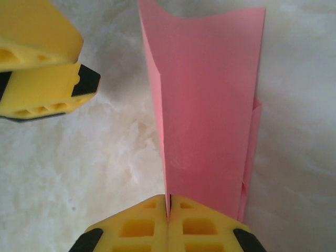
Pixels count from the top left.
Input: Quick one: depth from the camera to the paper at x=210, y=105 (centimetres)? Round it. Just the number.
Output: 13
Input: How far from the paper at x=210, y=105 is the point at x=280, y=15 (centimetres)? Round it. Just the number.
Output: 6
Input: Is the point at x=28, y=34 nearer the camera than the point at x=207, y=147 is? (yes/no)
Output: yes
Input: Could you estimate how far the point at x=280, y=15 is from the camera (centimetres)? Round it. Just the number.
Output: 12
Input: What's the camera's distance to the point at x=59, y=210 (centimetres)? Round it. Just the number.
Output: 20
